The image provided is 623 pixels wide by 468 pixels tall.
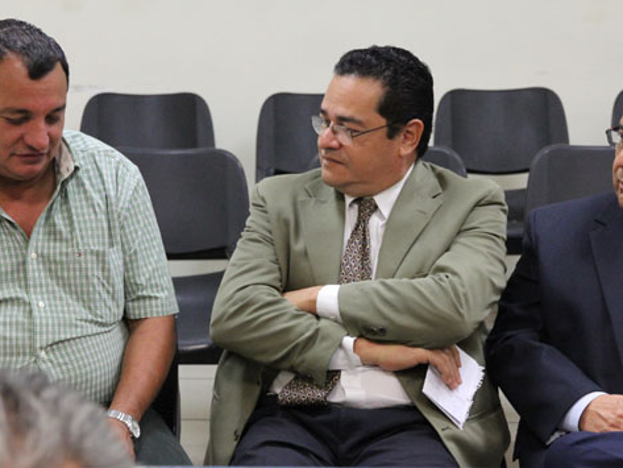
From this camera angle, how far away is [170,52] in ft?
15.7

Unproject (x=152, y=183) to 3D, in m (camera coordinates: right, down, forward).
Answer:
(-0.58, -0.18, 3.44)

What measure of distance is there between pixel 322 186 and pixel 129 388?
2.45ft

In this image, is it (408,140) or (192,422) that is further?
(192,422)

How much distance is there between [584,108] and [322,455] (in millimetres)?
3158

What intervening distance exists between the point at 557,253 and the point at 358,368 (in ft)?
1.88

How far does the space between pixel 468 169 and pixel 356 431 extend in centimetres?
245

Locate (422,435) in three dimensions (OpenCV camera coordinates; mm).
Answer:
(261, 475, 2222)

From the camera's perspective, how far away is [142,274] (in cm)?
227

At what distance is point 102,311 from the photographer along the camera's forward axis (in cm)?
221

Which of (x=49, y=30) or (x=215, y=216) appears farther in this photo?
(x=49, y=30)

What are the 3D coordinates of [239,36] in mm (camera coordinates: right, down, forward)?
(-364, -994, 4771)

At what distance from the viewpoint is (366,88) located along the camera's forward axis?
2.46m

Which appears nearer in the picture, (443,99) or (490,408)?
(490,408)

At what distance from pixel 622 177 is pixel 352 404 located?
0.85 m

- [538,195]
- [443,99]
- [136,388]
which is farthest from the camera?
[443,99]

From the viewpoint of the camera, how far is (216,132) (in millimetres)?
4821

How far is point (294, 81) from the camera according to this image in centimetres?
479

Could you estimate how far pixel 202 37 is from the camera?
188 inches

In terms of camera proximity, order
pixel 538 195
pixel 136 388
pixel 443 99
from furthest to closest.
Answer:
pixel 443 99 → pixel 538 195 → pixel 136 388

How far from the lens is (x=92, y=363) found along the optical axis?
218 centimetres

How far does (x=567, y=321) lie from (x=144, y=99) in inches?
109

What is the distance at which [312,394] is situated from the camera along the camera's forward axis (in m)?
2.28
